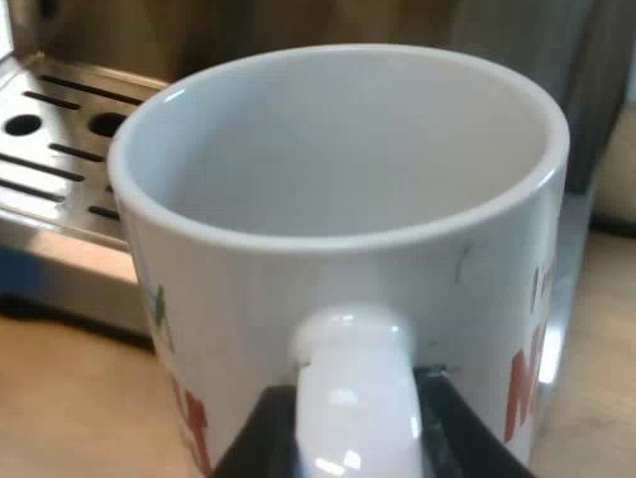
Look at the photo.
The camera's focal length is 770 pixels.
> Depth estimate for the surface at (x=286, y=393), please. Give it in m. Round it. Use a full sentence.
The z-distance from the camera to the surface at (x=286, y=393) is 0.10 m.
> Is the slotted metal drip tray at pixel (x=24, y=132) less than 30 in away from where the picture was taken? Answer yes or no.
yes
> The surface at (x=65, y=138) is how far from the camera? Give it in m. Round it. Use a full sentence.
In this image, the depth of the surface at (x=65, y=138) is roughly 0.39 m.
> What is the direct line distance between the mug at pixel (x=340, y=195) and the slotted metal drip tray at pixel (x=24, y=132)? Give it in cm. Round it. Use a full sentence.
The distance separating the mug at pixel (x=340, y=195) and the slotted metal drip tray at pixel (x=24, y=132) is roughly 28 cm.
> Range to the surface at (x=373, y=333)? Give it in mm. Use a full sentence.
From the lens, the surface at (x=373, y=333) is about 109 mm away.
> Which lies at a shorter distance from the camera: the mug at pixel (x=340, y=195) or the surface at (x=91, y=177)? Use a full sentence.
Between the mug at pixel (x=340, y=195) and the surface at (x=91, y=177), the lens is nearest to the mug at pixel (x=340, y=195).
